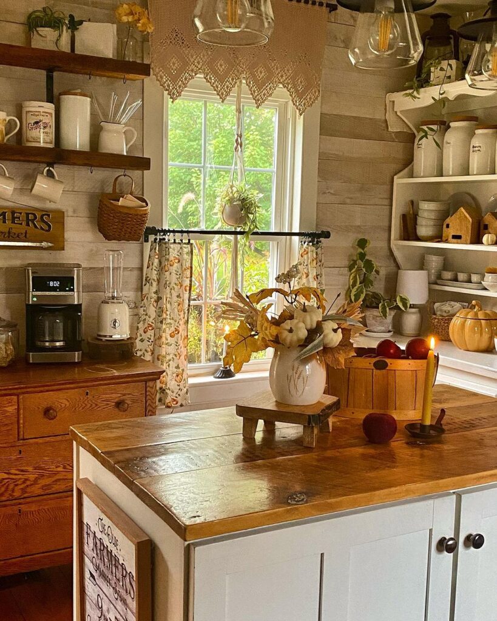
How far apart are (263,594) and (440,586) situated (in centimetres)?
47

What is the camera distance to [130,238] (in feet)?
10.7

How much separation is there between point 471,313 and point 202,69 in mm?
1804

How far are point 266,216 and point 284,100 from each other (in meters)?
0.63

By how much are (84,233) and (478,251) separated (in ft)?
7.10

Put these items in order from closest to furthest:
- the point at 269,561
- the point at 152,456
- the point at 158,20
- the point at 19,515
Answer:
the point at 269,561
the point at 152,456
the point at 19,515
the point at 158,20

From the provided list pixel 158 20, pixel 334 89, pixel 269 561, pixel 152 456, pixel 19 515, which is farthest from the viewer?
pixel 334 89

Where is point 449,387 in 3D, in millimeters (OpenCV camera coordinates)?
(708, 270, 2506)

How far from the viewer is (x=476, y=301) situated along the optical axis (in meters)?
3.73

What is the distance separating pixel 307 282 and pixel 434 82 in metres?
1.25

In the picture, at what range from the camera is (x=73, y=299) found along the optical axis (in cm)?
302

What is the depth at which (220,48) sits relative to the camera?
346cm

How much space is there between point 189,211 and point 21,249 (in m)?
0.90

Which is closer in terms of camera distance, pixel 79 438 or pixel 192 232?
pixel 79 438

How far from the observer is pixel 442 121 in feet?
12.9

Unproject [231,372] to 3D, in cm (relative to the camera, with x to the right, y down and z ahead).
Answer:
(-9, 32, 373)

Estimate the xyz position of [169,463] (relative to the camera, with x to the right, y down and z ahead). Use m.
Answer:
(-0.18, 0.35, 1.65)

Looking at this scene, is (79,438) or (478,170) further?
(478,170)

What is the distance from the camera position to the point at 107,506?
1.65 metres

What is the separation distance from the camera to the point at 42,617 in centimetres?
273

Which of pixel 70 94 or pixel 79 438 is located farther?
pixel 70 94

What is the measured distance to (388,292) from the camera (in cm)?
423

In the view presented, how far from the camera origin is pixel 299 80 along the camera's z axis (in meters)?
3.69
